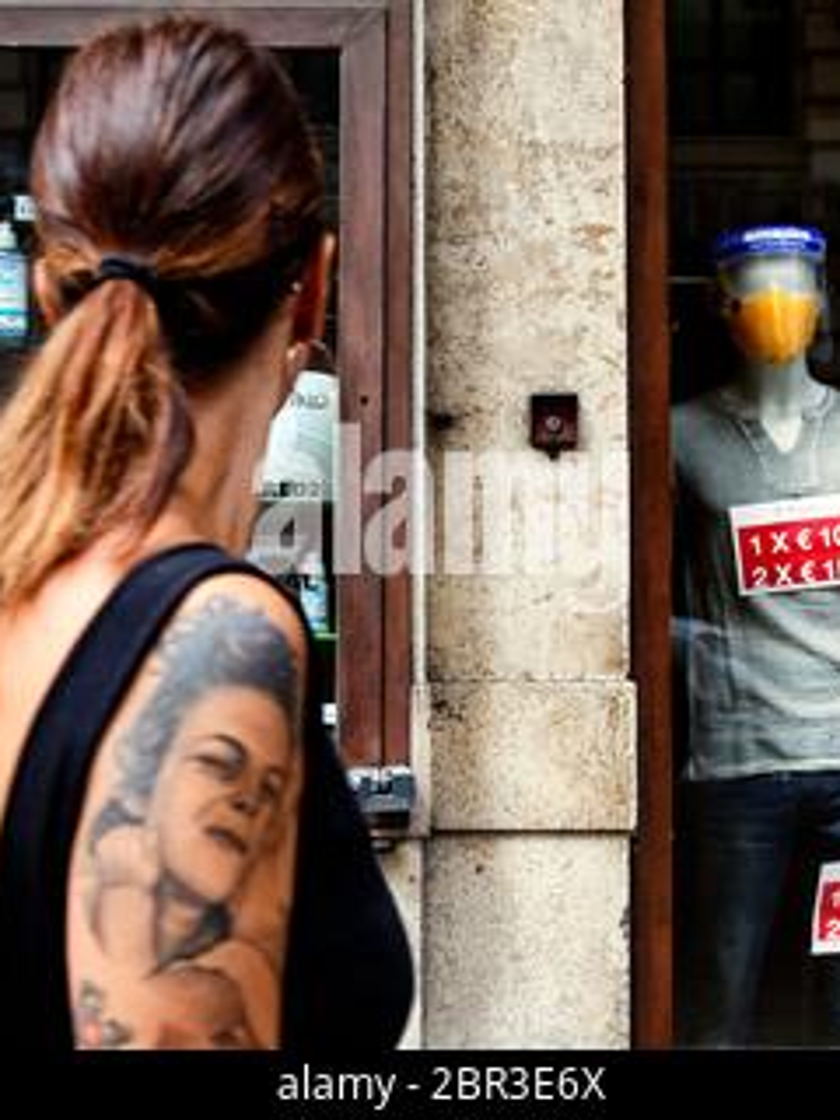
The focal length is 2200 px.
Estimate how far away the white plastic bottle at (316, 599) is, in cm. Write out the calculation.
Endpoints: (313, 552), (316, 635)
Actual size ≈ 21.9 cm
Size in the image = √((316 - 313)² + (635 - 552)²) = 83 px
Depth = focal length × actual size / size in the image = 2200 × 21.9 / 83 = 580.5 cm
